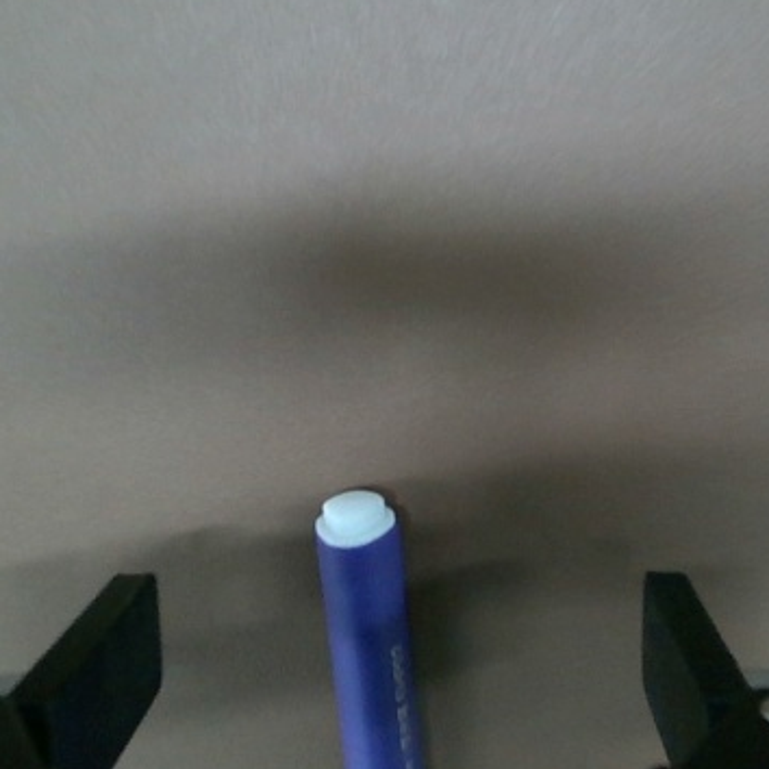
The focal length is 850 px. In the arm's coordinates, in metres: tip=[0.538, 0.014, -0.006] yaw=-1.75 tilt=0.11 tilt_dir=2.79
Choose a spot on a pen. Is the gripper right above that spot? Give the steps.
Pen: pixel (366, 646)
Where the gripper would land: (401, 594)
Gap right in the picture: about -0.005 m
Gap up in the picture: about -0.004 m
Picture right, in the arm's axes = (cos(yaw), sin(yaw)) = (cos(-1.75), sin(-1.75)) = (-0.178, -0.984)
Picture up, in the arm's axes = (-sin(yaw), cos(yaw)) = (0.984, -0.178)
Move = gap right * picture right + gap up * picture up = -0.005 * (-0.178, -0.984) + (-0.004) * (0.984, -0.178) = (-0.003, 0.006) m
Target = tip + move = (0.538, 0.014) + (-0.003, 0.006) = (0.535, 0.020) m
Distance to move = sqrt((-0.003)^2 + 0.006^2) = 0.007 m
Lined up (within 0.02 m)? 0.007 < 0.02, so yes
